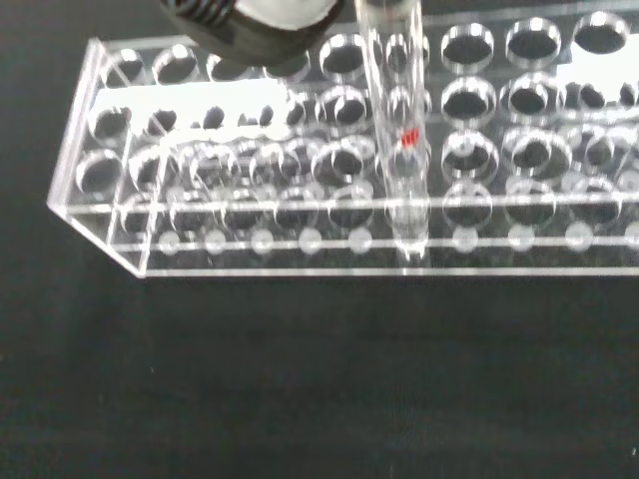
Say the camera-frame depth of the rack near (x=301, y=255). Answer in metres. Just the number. 0.293
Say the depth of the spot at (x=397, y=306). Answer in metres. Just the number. 0.277
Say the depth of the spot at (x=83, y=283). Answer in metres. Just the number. 0.313
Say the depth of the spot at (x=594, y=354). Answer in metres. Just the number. 0.255
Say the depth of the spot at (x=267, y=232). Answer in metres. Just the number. 0.294
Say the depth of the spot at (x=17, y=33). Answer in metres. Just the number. 0.393
